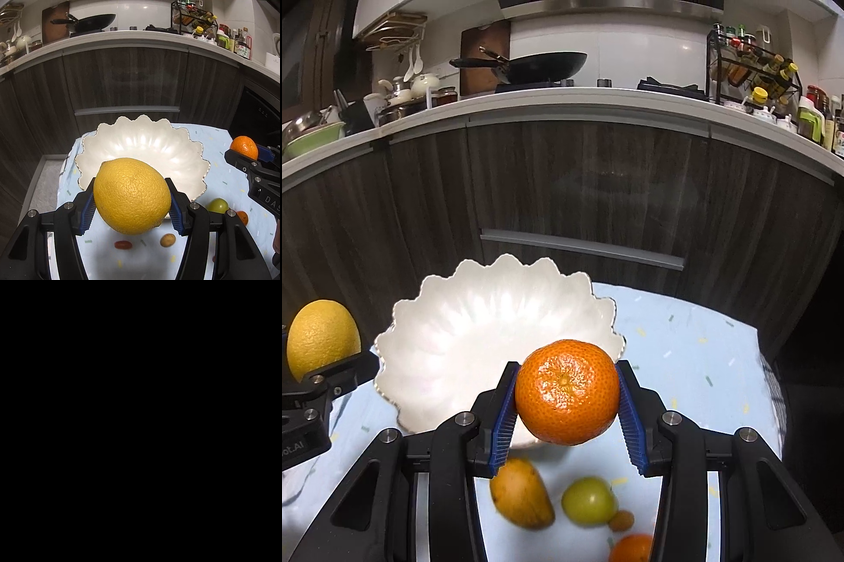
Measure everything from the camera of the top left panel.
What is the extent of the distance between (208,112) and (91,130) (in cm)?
72.7

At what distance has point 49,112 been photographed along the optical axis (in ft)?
2.040

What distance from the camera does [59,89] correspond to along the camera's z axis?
1.802ft

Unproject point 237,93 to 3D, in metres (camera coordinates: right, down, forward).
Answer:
(0.618, -0.298, 0.634)

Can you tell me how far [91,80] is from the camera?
556 millimetres

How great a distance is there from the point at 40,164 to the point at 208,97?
48.95 inches

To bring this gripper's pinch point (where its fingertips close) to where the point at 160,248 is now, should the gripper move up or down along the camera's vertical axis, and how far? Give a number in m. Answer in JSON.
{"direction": "down", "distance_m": 0.154}

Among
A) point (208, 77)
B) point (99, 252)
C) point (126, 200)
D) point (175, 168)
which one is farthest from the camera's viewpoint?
point (208, 77)

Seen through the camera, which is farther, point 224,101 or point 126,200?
point 224,101

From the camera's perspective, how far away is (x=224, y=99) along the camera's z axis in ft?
2.223

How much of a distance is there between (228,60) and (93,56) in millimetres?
701

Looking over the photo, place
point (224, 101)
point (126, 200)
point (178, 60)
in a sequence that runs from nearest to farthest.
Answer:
point (126, 200) → point (178, 60) → point (224, 101)

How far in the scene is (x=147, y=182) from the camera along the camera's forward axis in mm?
77

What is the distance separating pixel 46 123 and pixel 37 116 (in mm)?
73

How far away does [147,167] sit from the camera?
0.299 ft

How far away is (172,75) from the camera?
0.582 m

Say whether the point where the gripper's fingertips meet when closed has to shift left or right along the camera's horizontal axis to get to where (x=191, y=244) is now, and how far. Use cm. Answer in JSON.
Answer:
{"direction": "right", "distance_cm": 3.3}

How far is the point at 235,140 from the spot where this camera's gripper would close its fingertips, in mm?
143

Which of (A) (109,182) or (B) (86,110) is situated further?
(B) (86,110)

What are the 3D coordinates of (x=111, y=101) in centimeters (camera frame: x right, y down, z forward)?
(-14.1, -19.8, 64.4)

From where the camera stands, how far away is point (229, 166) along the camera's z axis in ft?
1.071

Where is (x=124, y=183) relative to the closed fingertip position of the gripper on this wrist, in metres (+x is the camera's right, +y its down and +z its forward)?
(0.000, -0.016, -0.054)

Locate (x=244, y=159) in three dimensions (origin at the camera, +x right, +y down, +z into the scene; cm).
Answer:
(11.8, 1.9, 11.3)

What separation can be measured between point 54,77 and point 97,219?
647mm

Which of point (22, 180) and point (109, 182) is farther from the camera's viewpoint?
point (22, 180)

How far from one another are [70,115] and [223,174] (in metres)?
0.755

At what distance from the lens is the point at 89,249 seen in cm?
16.3
